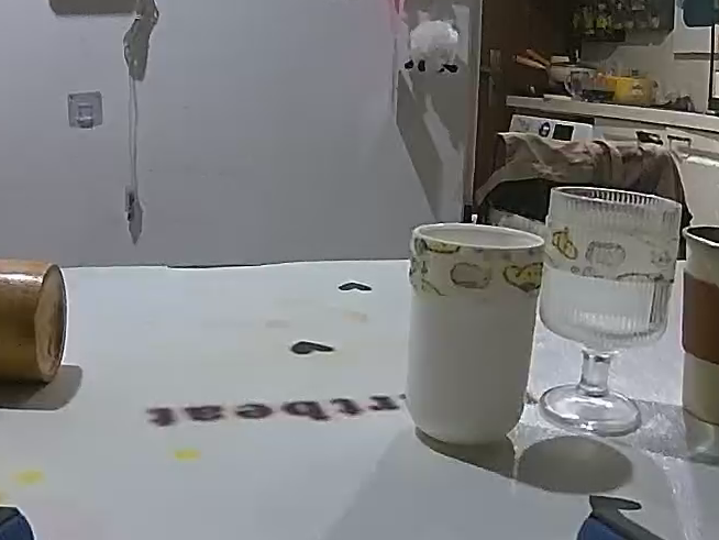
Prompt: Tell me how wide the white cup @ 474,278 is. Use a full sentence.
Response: The width of the white cup @ 474,278 is 6.0 centimeters.

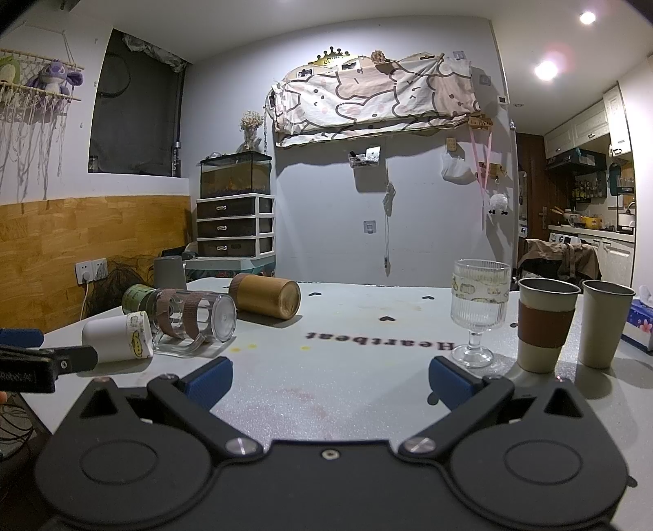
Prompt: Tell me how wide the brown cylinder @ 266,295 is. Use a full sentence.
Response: The width of the brown cylinder @ 266,295 is 6.7 centimeters.

